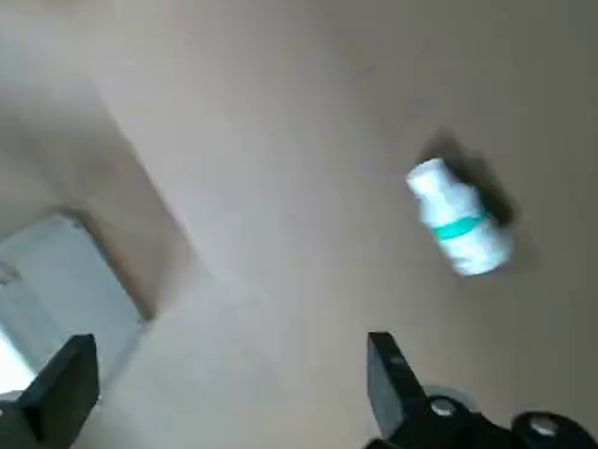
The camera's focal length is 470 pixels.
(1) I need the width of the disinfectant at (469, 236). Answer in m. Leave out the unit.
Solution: 0.045
